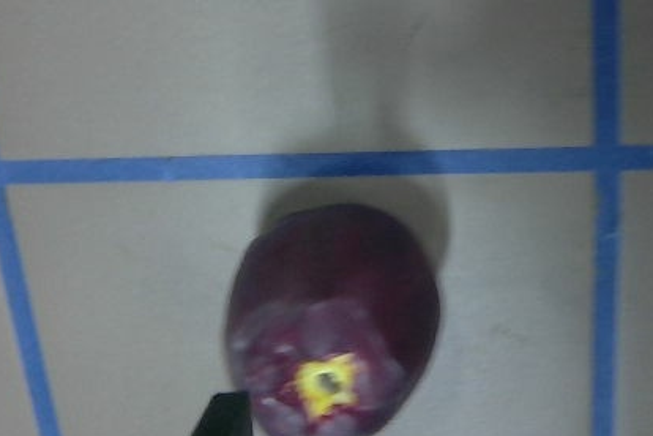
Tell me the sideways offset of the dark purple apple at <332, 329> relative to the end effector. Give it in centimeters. left 3.8 cm
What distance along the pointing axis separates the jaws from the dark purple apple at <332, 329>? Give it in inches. 2.5 in
